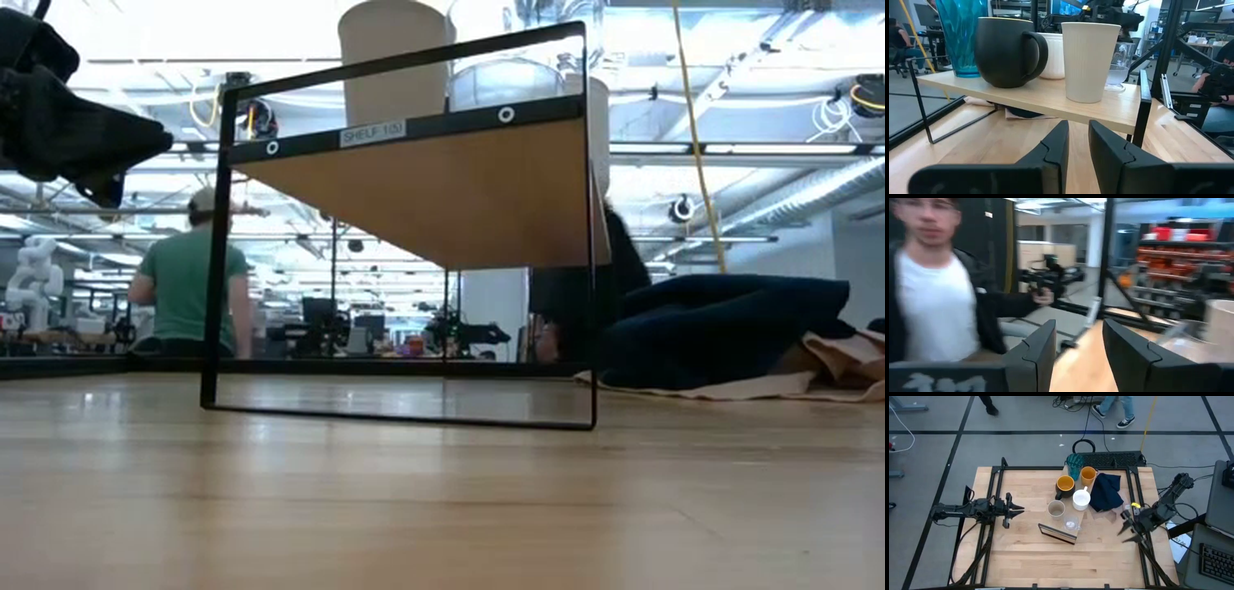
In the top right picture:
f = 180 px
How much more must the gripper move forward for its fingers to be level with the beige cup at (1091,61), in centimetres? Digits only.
13.2
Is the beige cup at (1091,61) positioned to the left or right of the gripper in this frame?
right
